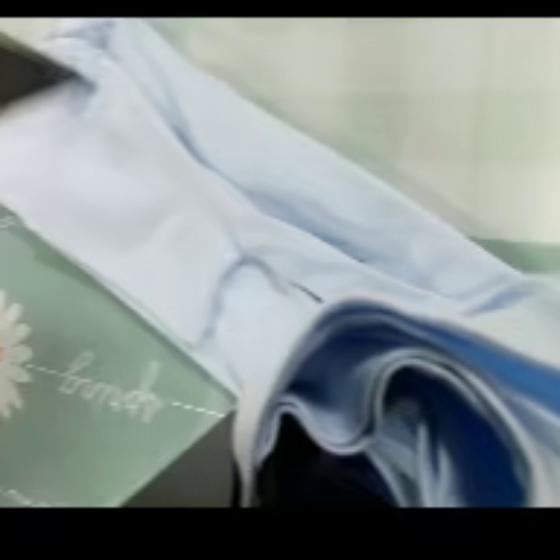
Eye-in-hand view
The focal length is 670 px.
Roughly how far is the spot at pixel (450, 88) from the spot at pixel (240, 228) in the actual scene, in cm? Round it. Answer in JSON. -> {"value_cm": 15}
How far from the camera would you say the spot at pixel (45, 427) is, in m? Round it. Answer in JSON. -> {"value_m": 0.49}
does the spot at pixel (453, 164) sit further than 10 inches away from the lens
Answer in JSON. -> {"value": true}
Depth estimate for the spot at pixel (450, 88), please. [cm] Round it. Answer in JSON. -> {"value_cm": 39}
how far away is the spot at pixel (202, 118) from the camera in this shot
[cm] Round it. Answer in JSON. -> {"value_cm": 45}
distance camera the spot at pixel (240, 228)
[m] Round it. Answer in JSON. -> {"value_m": 0.42}
